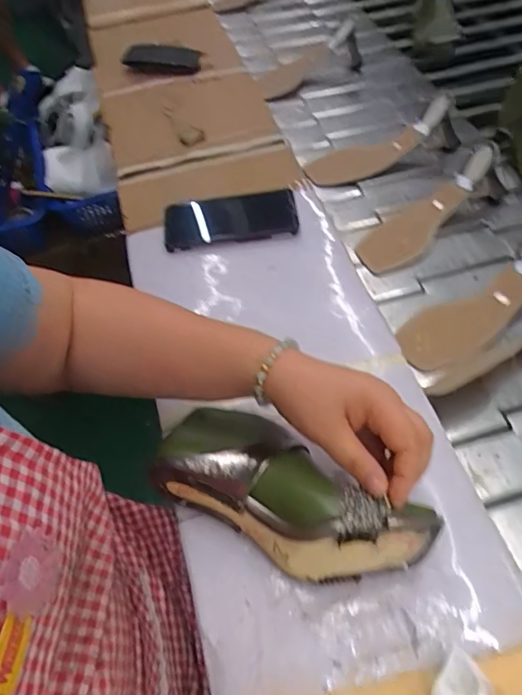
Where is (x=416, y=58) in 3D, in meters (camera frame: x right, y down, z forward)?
(0.301, -0.560, 0.983)

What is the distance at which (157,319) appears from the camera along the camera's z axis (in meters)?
0.41

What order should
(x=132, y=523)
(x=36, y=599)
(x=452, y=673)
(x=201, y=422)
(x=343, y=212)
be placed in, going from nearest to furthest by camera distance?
(x=36, y=599), (x=452, y=673), (x=201, y=422), (x=132, y=523), (x=343, y=212)

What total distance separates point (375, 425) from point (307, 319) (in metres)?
0.26

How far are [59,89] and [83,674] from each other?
1.10 metres

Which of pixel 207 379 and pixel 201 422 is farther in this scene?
pixel 201 422

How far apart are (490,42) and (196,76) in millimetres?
614

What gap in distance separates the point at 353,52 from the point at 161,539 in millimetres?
852

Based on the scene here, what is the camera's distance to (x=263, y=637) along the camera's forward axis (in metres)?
0.38

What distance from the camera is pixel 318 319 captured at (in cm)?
59.5

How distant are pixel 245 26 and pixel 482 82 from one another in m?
0.48

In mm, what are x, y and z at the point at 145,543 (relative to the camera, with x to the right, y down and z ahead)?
(-117, 200, 516)

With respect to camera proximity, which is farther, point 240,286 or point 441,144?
point 441,144

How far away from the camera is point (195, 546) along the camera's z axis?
419 millimetres

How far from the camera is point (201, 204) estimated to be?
63.9 cm

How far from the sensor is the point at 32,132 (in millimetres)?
1034

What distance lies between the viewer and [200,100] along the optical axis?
807mm

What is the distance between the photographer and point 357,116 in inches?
32.81

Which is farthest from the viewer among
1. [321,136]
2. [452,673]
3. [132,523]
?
[321,136]

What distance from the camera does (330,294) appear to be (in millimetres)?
586

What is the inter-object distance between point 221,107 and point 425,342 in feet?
1.64

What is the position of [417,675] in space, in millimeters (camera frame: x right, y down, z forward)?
(105, 222, 343)

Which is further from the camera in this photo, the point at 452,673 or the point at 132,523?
the point at 132,523
